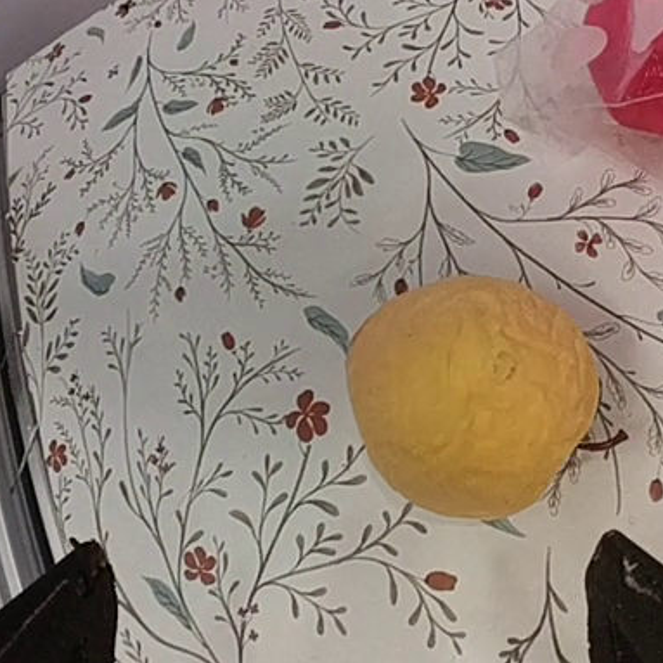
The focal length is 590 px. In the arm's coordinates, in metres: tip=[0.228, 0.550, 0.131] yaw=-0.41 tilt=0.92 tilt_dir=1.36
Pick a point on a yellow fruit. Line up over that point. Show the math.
Yellow fruit: at (471, 376)
Where the gripper would land: (432, 554)
Error right in the picture ~ 0.022 m
Error up in the picture ~ 0.045 m
Picture right, in the arm's axes = (cos(yaw), sin(yaw)) = (cos(-0.41), sin(-0.41)) = (0.917, -0.399)
Picture up, in the arm's axes = (-sin(yaw), cos(yaw)) = (0.399, 0.917)
Move = error right * picture right + error up * picture up = 0.022 * (0.917, -0.399) + 0.045 * (0.399, 0.917) = (0.038, 0.032) m
Goal = tip + move = (0.228, 0.550) + (0.038, 0.032) = (0.266, 0.582) m
Length of the move = sqrt(0.038**2 + 0.032**2) = 0.050 m
Lined up to begin with (within 0.02 m)? 0.050 >= 0.02, so no
